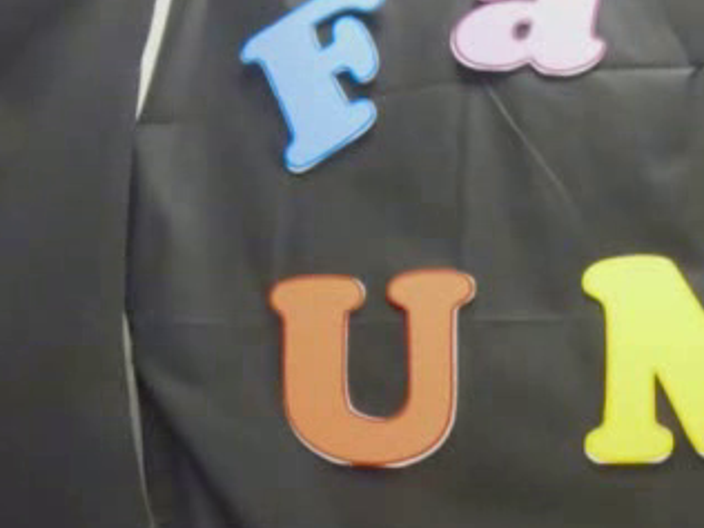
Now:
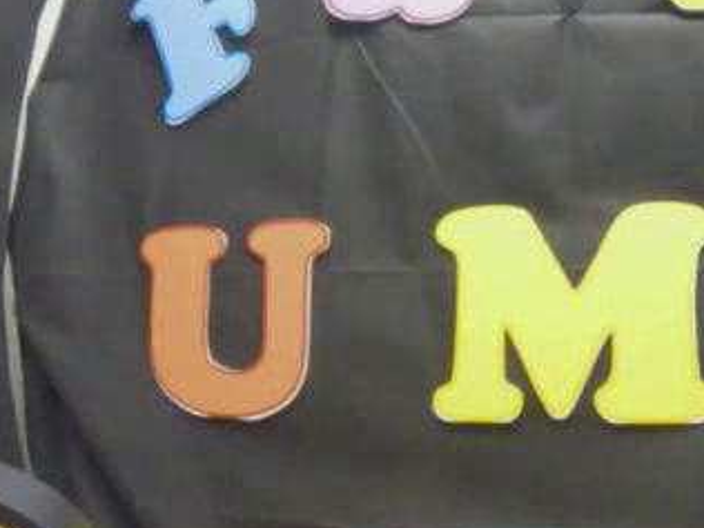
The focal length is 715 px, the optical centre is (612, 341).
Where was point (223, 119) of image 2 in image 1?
[351, 167]
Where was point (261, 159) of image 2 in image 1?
[395, 208]
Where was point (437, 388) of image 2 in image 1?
[589, 431]
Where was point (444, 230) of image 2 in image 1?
[591, 279]
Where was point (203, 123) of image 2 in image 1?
[329, 171]
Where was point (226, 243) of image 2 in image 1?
[363, 293]
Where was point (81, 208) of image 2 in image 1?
[198, 255]
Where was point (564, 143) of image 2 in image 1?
[702, 194]
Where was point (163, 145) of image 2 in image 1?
[284, 192]
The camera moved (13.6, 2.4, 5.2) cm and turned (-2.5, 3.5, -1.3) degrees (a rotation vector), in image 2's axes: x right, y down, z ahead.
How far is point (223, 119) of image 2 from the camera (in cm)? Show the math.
Same point in image 1: (351, 167)
Lens distortion: too large to triangulate
Estimated depth ≈ 91.0 cm
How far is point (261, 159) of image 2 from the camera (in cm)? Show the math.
Same point in image 1: (395, 208)
Lens distortion: too large to triangulate
Estimated depth ≈ 91.1 cm
